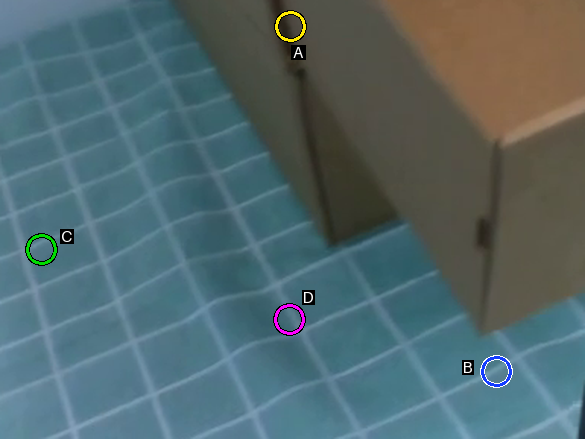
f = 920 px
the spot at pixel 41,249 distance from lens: 60.4 cm
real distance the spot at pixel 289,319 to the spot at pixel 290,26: 17.7 cm
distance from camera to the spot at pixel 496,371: 48.5 cm
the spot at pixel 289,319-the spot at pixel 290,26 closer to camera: the spot at pixel 290,26
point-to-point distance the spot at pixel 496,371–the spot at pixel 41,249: 30.3 cm
